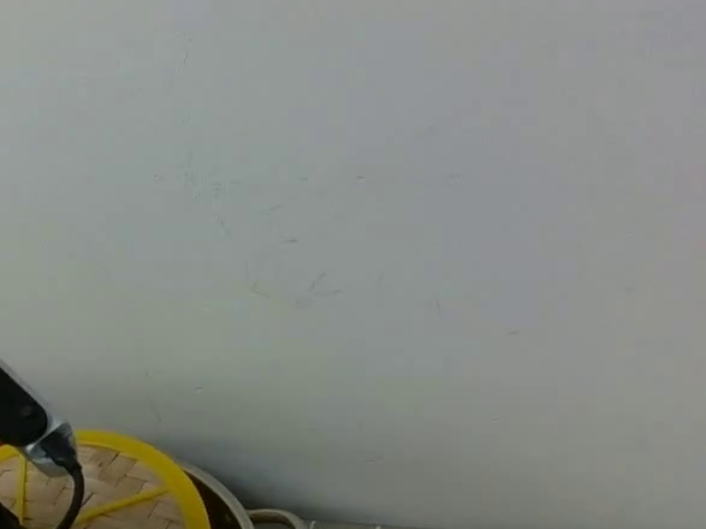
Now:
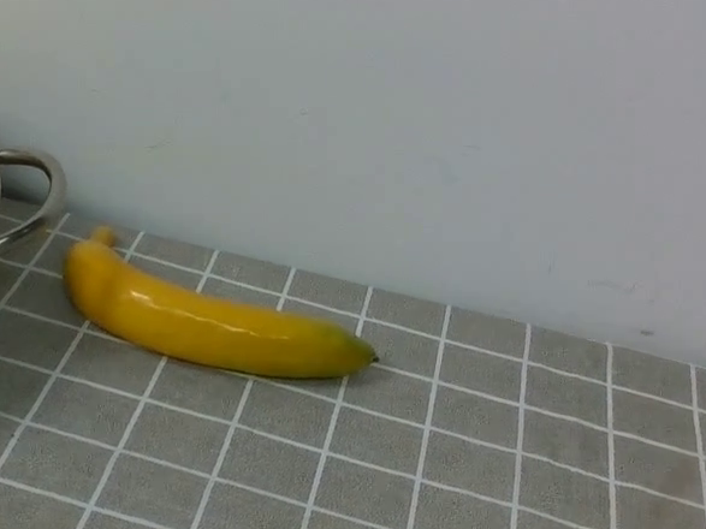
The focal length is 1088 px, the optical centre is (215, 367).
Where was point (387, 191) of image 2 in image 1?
[584, 467]
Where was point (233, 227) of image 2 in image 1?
[455, 509]
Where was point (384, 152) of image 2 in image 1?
[572, 440]
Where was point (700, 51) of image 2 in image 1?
out of view
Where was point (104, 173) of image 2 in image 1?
[335, 485]
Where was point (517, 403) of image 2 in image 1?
out of view
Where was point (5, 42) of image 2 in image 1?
[236, 410]
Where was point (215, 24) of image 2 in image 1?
[403, 374]
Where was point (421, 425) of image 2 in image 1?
out of view
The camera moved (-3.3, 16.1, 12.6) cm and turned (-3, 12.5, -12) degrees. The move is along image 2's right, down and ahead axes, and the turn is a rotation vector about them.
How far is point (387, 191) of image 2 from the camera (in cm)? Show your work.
In image 1: (584, 467)
Lens distortion: small
With the camera's turn undone = (584, 467) rotated by (3, -12.5, 12) degrees = (313, 453)
Shift in y = 453 - 191 = 262 px
Pixels from centre = 453 - 367 = 86 px
Depth = (focal length * move down - pixels from centre * move ahead) / shift = (1088 * 16.1 - 86 * 12.6) / 262 = (17516.8 - 1083.6) / 262 = 16433.2 / 262 = 62.7 cm
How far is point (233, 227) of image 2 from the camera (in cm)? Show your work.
In image 1: (455, 509)
Lens distortion: small
With the camera's turn undone = (455, 509) rotated by (3, -12.5, 12) degrees = (187, 470)
Shift in y = 470 - 227 = 243 px
Pixels from centre = 470 - 367 = 103 px
Depth = (focal length * move down - pixels from centre * move ahead) / shift = (1088 * 16.1 - 103 * 12.6) / 243 = (17516.8 - 1297.8) / 243 = 16219 / 243 = 66.7 cm
